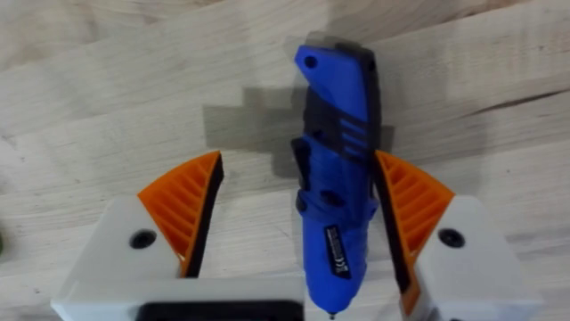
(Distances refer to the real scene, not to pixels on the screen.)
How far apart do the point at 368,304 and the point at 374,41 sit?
24.1 centimetres

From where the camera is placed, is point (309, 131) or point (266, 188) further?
point (266, 188)

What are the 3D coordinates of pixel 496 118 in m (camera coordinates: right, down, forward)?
(0.137, -0.025, 0.215)

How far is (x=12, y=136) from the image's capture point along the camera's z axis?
25.8 cm

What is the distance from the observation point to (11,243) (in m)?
0.32

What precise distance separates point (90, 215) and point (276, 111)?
0.20 m

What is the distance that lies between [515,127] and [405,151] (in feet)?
0.23

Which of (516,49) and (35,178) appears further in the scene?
(35,178)

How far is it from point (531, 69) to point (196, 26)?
8.23 inches

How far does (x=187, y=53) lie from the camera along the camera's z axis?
0.21m

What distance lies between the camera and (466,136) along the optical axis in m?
0.22

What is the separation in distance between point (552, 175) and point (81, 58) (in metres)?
0.34

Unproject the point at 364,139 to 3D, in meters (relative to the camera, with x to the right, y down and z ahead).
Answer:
(0.045, -0.010, 0.194)

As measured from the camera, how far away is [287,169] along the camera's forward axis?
248mm

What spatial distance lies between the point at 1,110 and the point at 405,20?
29.6 cm

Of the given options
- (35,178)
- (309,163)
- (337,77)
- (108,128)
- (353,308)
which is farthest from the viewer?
(353,308)

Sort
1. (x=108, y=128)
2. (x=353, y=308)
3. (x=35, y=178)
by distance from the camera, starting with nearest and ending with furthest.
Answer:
(x=108, y=128) < (x=35, y=178) < (x=353, y=308)

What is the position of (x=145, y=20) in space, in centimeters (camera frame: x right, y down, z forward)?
(-9.1, -8.6, 20.6)

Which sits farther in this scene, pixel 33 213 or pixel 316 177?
pixel 33 213

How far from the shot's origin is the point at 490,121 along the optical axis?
8.53 inches

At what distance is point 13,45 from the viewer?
0.730 feet

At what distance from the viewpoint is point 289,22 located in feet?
0.65

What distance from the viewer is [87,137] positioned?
0.826 ft
